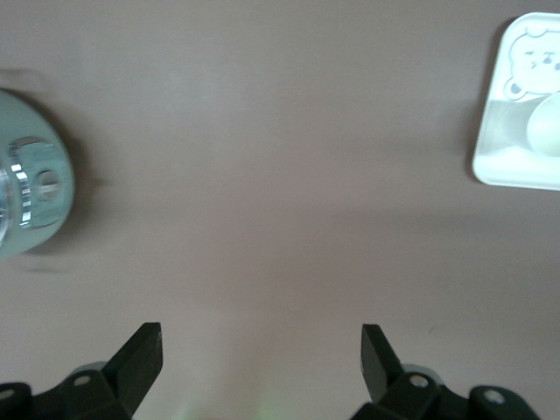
Question: What depth does the camera see the surface at (28, 382) at?
Answer: 653 mm

Question: In this picture, how far from the camera is the surface at (461, 370)?
Answer: 589 mm

Question: I need to know if the surface at (388, 283) is closer than 400 mm to the camera.
Answer: no

Question: What's the z-distance of the surface at (164, 41) from the camera?
Answer: 469 mm

Question: Could you estimate how far the surface at (469, 276) is from the camera?
Answer: 540 mm

Question: Measure the straight-line distance from the surface at (469, 276) to the surface at (461, 370).
Answer: 181 mm

Question: For this image, determine the depth of the surface at (523, 245).
Answer: 521 mm

Question: The surface at (241, 24) from the surface at (28, 382), distance?
Answer: 756 mm

